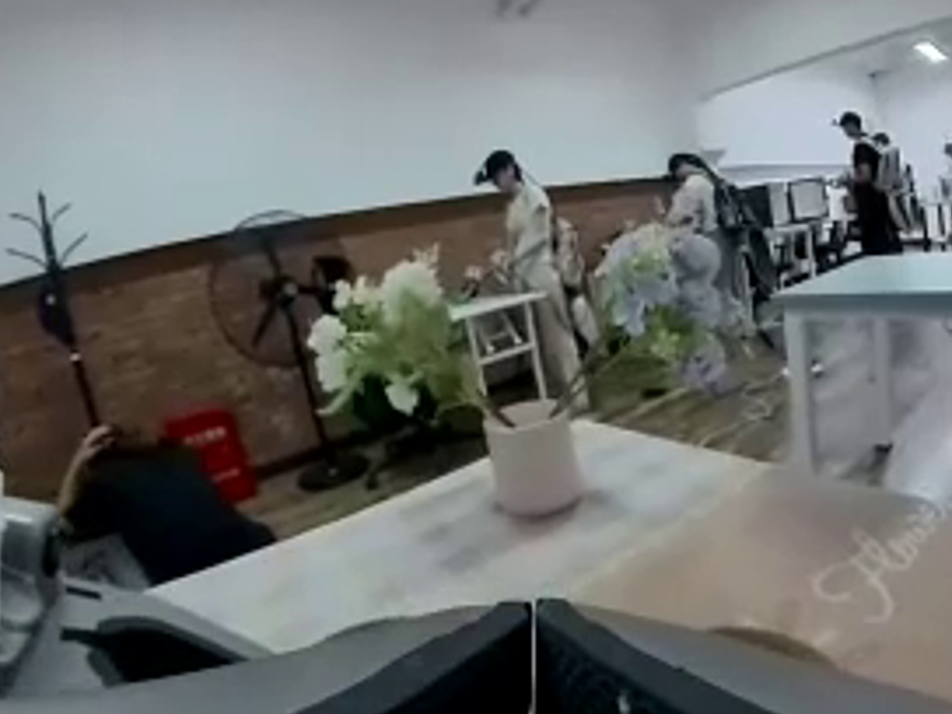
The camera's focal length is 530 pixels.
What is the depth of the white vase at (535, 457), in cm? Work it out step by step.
Actual span ≈ 7.8 cm
Opposite edges: (490, 464), (574, 452)
Span in the image = sqrt((574 - 490)^2 + (464 - 452)^2) = 85 px
Distance = focal length * actual span / span in the image = 530 * 7.8 / 85 = 48.6 cm
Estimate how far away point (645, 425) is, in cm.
265.9
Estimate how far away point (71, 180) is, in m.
2.115
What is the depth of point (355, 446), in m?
3.018
